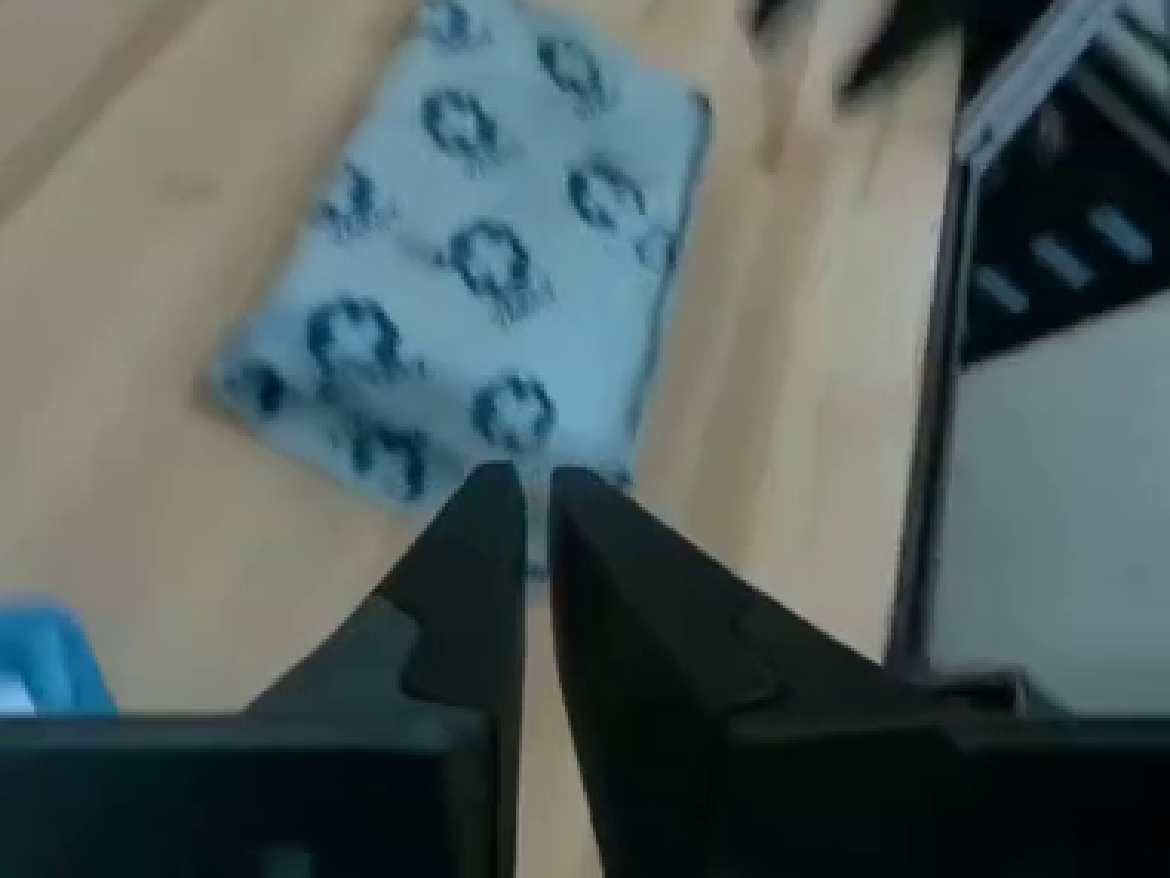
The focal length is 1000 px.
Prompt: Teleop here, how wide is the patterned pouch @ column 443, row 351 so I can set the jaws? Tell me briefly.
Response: The patterned pouch @ column 443, row 351: about 11.7 centimetres.

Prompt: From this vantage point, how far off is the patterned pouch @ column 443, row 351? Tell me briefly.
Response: Depth: 28.8 centimetres.

